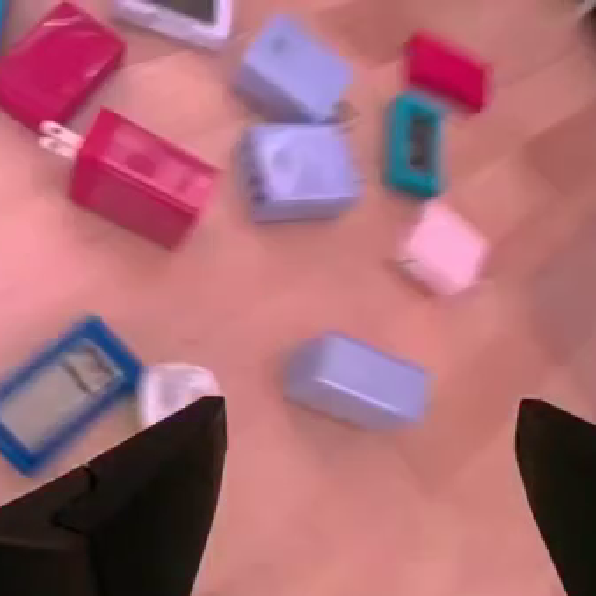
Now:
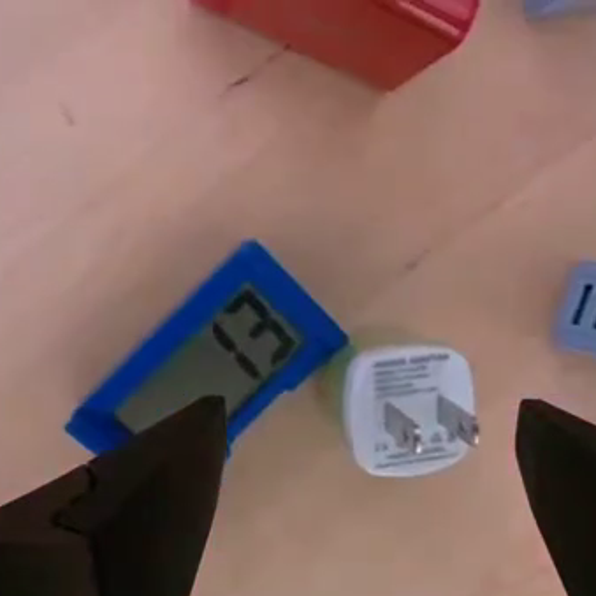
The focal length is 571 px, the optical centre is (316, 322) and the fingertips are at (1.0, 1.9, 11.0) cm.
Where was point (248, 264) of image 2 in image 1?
[89, 326]
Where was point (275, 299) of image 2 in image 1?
[105, 348]
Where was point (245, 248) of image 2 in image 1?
[87, 317]
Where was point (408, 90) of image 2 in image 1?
[188, 253]
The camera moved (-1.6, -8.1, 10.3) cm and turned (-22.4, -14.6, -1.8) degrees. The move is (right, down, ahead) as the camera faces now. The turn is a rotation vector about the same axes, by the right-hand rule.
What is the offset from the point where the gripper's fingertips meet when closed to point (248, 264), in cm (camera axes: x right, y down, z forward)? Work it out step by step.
Same point in image 1: (89, 326)
Lens distortion: small
Corrected for the turn = (89, 326) rotated by (22.4, 14.6, 1.8) degrees = (239, 93)
Parallax in y = 93 - 264 = -171 px
Pixels from centre = 93 - 322 = -229 px
Depth = (focal length * move down - pixels from centre * move ahead) / parallax = (571 * (-8.1) - (-229) * 10.3) / (-171) = (-4625.1 - (-2358.7)) / (-171) = -2266.4 / (-171) = 13.3 cm
Right of the camera = (x - centre x) * depth / focal length = (248 - 316) * 13.3 / 571 = -1.6 cm
Down from the camera = (y - centre y) * depth / focal length = (264 - 322) * 13.3 / 571 = -1.4 cm
From the fingertips = (right, down, depth) - fingertips = (-1.6, -1.4, 13.3) - (1.0, 1.9, 11.0) = (-2.6, -3.3, 2.3) cm
Between the fingers? no
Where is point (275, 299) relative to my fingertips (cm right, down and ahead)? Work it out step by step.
Same point in image 1: (105, 348)
Lens distortion: small
Corrected for the turn = (105, 348) rotated by (22.4, 14.6, 1.8) degrees = (256, 116)
Parallax in y = 116 - 299 = -183 px
Pixels from centre = 116 - 322 = -206 px
Depth = (focal length * move down - pixels from centre * move ahead) / parallax = (571 * (-8.1) - (-206) * 10.3) / (-183) = (-4625.1 - (-2121.8)) / (-183) = -2503.3 / (-183) = 13.7 cm
Right of the camera = (x - centre x) * depth / focal length = (275 - 316) * 13.7 / 571 = -1.0 cm
Down from the camera = (y - centre y) * depth / focal length = (299 - 322) * 13.7 / 571 = -0.6 cm
From the fingertips = (right, down, depth) - fingertips = (-1.0, -0.6, 13.7) - (1.0, 1.9, 11.0) = (-2.0, -2.5, 2.7) cm
Between the fingers? no
